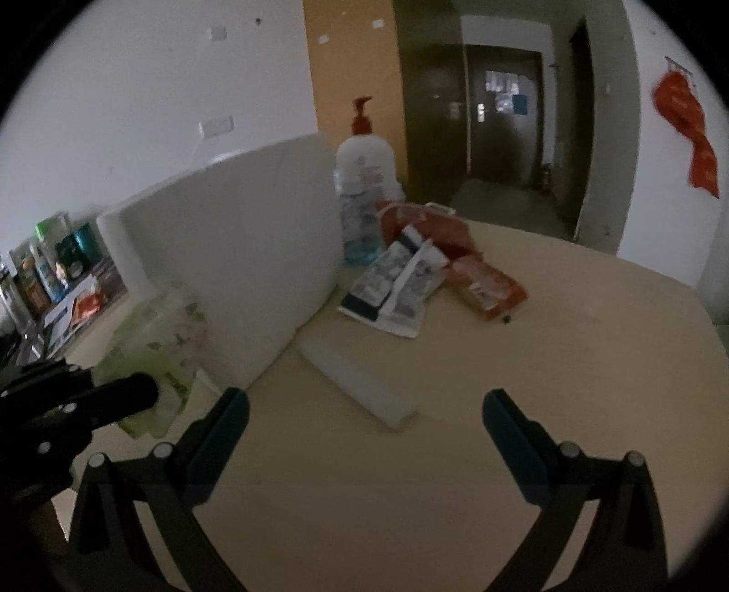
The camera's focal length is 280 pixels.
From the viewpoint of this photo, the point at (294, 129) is 53 inches away.
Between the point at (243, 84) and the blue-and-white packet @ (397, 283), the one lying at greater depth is the point at (243, 84).
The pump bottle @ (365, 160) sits 13 inches from the camera.
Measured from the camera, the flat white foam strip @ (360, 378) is 8 inches away.
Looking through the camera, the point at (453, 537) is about 4 inches away.
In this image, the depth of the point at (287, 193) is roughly 7 inches.
